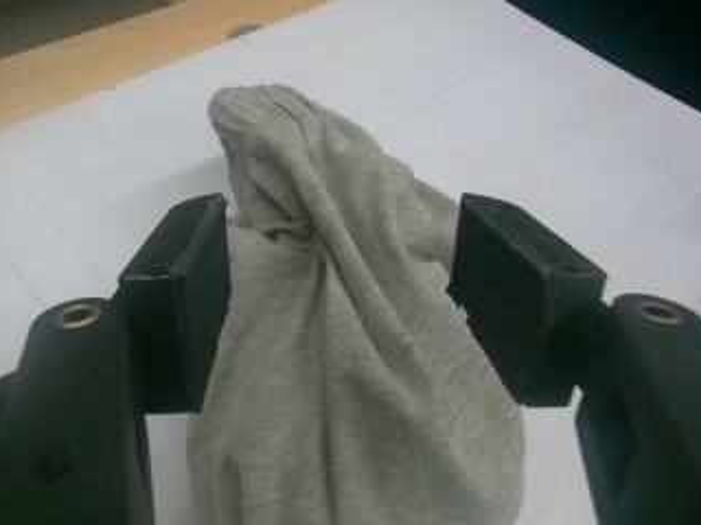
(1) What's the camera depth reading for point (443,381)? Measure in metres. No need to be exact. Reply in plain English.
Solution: Estimated at 0.16 meters.
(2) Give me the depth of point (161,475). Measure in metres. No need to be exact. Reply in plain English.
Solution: I'd estimate 0.20 meters.
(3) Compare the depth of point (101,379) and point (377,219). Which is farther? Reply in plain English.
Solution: Point (377,219) is further.
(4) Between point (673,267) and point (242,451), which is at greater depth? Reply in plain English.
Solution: That's point (673,267).
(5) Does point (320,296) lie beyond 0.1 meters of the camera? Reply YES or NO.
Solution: YES
